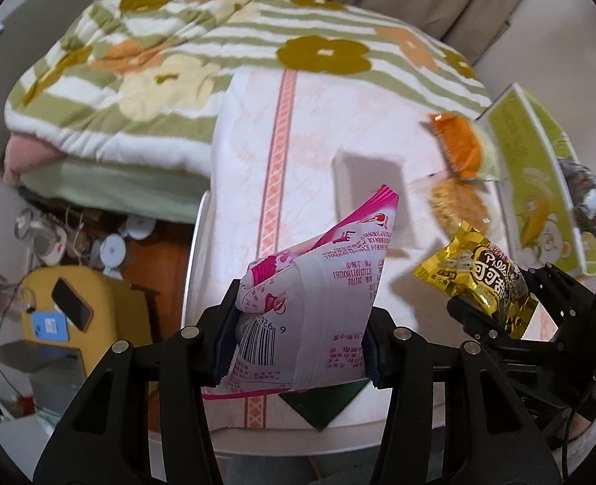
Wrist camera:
### What's the distance to the surface at <301, 332> from the camera position? No need to be exact. Reply in plain English.
It's about 8 centimetres away.

### Find the depth of the surface at <429, 202>. No need to be exact. Reply in plain English.
Maybe 25 centimetres.

### How far into the scene is the surface at <188, 297>, counting from the camera? No need to be exact. Reply in plain English.
The surface at <188, 297> sits about 15 centimetres away.

